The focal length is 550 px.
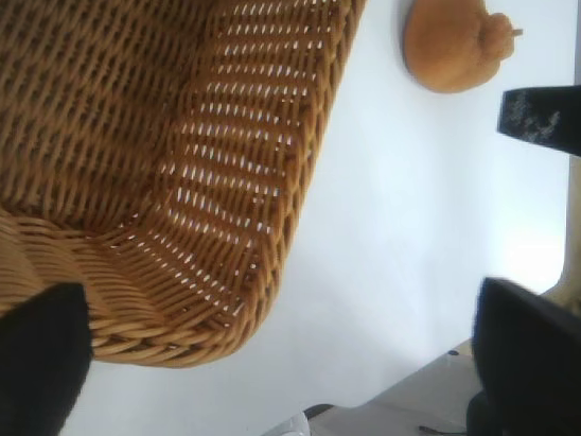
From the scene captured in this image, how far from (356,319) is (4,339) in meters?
0.357

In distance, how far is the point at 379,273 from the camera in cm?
44.0

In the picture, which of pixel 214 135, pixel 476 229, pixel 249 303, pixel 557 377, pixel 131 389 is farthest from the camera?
pixel 476 229

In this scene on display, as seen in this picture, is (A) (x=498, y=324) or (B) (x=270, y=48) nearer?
(A) (x=498, y=324)

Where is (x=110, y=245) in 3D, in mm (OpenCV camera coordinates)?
(-84, 13, 257)

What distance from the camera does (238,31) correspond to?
0.900 feet

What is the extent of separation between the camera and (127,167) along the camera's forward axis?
26.5 cm

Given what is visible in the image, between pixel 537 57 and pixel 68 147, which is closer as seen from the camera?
pixel 68 147

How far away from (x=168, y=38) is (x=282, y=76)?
0.218 ft

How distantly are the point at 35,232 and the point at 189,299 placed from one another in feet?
0.227

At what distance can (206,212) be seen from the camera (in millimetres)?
258

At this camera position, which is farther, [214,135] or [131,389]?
[131,389]

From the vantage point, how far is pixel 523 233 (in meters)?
0.595

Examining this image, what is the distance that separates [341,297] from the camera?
1.361 feet

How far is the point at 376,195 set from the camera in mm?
426

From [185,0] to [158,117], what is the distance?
0.061 m

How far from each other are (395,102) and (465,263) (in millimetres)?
189

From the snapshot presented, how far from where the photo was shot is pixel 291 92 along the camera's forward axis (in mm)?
245

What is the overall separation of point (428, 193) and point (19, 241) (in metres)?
0.343

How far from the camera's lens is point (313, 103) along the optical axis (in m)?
0.238

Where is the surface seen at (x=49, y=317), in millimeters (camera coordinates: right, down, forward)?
(-46, 19, 105)

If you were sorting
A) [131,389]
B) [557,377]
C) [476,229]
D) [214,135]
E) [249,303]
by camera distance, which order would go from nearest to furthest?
[557,377] → [249,303] → [214,135] → [131,389] → [476,229]

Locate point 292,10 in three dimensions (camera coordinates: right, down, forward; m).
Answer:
(0.001, -0.098, 0.257)
